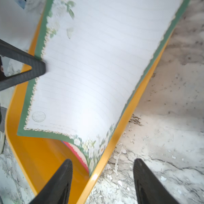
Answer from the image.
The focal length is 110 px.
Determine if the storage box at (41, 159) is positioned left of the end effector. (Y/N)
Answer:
Y.
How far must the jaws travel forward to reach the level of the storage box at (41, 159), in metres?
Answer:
Around 0.090 metres.
